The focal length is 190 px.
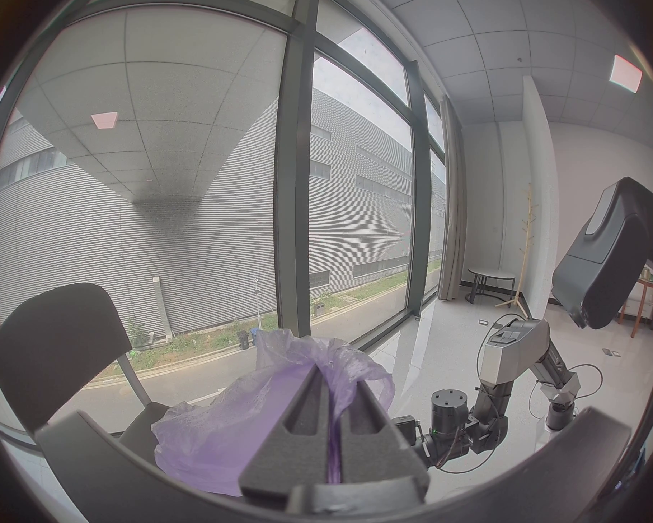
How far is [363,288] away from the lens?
4.320 ft

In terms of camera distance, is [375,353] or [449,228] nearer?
[375,353]

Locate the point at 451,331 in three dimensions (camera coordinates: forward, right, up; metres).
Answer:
(1.488, 1.190, -0.656)

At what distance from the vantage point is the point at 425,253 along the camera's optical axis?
5.728 ft

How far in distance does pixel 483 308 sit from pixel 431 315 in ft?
2.878

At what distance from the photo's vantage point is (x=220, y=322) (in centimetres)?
70.5

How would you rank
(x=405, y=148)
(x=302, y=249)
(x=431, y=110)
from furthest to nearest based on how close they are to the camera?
1. (x=431, y=110)
2. (x=405, y=148)
3. (x=302, y=249)

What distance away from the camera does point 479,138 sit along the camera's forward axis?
236.4 cm

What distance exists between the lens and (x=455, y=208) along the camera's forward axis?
2.085 m

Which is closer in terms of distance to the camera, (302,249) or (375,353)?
(302,249)

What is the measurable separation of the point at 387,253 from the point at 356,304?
1.688 feet

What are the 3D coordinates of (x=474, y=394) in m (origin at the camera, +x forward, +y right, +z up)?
(0.745, 0.865, -0.774)

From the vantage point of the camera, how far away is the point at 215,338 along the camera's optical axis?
0.694 meters

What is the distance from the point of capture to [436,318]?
176.9 cm

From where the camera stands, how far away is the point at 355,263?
3.975ft

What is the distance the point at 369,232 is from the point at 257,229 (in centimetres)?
78.8

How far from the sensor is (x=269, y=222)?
2.622 feet

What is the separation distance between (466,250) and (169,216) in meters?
3.767

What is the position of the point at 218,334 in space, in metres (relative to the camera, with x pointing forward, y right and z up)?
(0.702, -0.466, -0.311)

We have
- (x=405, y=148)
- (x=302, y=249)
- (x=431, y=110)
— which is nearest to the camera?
(x=302, y=249)

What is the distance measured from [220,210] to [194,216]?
0.102 metres

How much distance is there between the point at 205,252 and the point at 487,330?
2302mm
